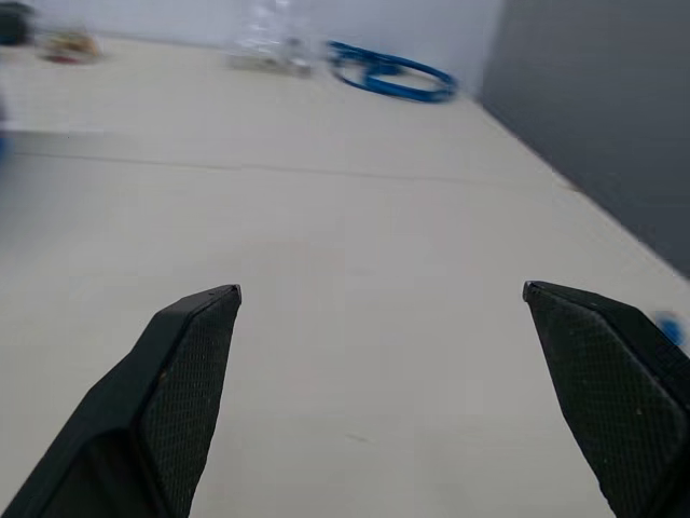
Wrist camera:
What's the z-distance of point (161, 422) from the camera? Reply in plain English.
The distance from the camera to point (161, 422) is 6.2 cm.
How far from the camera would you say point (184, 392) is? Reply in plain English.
The camera is separated from point (184, 392) by 6.9 cm.
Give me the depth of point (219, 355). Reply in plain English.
Point (219, 355) has a depth from the camera of 8.8 cm.
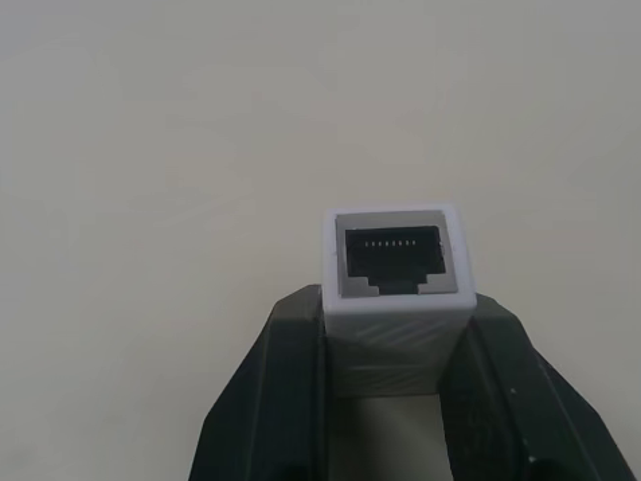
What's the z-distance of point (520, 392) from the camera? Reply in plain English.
The distance from the camera to point (520, 392) is 6.3 cm.
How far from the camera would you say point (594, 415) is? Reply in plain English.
The camera is separated from point (594, 415) by 6.2 cm.
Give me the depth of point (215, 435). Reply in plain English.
Point (215, 435) has a depth from the camera of 6.2 cm.
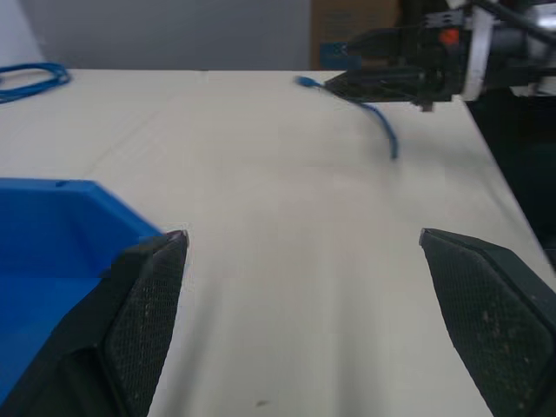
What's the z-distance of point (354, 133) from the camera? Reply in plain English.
The distance from the camera to point (354, 133) is 39.3 cm.
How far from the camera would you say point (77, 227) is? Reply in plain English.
The camera is separated from point (77, 227) by 19.5 cm.
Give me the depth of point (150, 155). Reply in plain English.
Point (150, 155) has a depth from the camera of 37.9 cm.
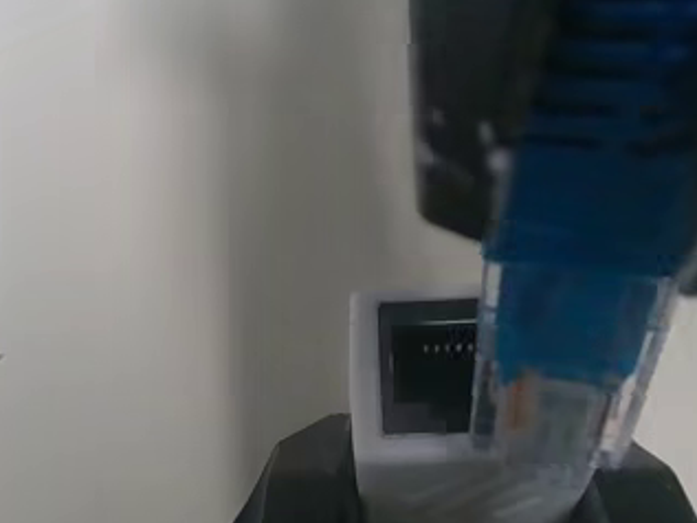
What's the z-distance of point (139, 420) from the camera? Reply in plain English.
The distance from the camera to point (139, 420) is 11.1 cm.
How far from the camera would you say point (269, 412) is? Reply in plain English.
The camera is separated from point (269, 412) by 11.1 cm.
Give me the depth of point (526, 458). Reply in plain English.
Point (526, 458) has a depth from the camera of 6.6 cm.
